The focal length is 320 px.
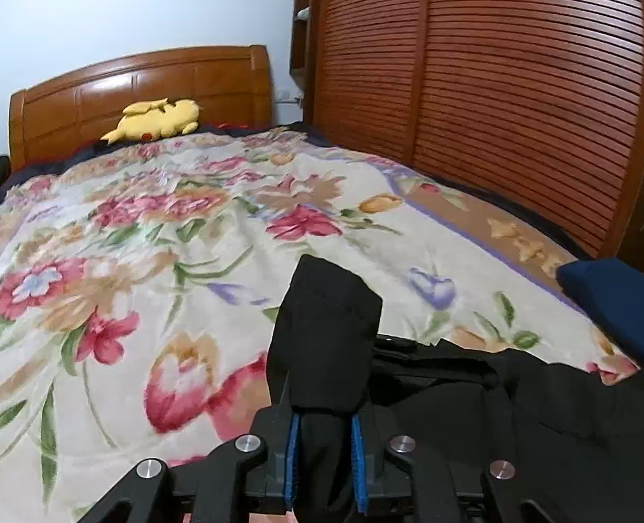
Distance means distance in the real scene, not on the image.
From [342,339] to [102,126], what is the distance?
5.085 ft

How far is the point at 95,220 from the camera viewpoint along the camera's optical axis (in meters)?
0.594

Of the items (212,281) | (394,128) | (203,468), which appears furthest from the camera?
(394,128)

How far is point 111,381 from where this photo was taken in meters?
0.263

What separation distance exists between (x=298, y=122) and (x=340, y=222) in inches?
36.41

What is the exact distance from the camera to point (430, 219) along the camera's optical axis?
561 millimetres

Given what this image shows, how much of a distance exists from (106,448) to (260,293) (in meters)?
0.254

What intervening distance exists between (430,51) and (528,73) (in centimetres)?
30.8

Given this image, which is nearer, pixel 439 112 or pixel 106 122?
pixel 439 112

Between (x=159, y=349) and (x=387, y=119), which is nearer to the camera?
(x=159, y=349)

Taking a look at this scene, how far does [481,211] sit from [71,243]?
793 mm

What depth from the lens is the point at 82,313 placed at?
343 millimetres

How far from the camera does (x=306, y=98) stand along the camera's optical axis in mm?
1224

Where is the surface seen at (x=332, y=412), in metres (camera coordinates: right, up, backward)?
(0.003, -0.047, -0.093)

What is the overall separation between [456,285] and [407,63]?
29.04 inches

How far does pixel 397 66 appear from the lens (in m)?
0.846

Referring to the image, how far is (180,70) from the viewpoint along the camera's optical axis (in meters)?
1.206

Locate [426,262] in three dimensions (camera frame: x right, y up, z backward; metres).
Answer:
(0.156, 0.001, -0.471)

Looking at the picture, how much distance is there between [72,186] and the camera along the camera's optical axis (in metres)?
0.805

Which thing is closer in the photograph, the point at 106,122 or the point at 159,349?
the point at 159,349

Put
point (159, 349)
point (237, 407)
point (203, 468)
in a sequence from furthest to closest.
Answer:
point (159, 349) → point (237, 407) → point (203, 468)

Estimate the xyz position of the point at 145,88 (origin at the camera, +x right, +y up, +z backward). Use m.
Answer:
(-0.778, 0.807, -1.157)

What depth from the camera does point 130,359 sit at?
0.291 meters
